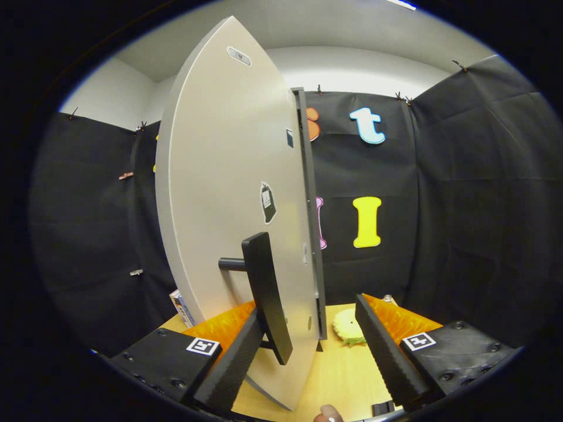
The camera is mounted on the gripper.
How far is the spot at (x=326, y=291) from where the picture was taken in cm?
100.5 centimetres
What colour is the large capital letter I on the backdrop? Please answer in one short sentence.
The large capital letter I is yellow.
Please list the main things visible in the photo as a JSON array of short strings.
["door panel with stickers", "bar-shaped handle", "gripper jaws with square markers", "fabric backdrop", "cut-out letters", "clips", "table surface"]
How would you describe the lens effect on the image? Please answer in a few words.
Strong fisheye distortion with dark, vignetted edges.
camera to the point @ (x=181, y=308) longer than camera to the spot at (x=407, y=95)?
no
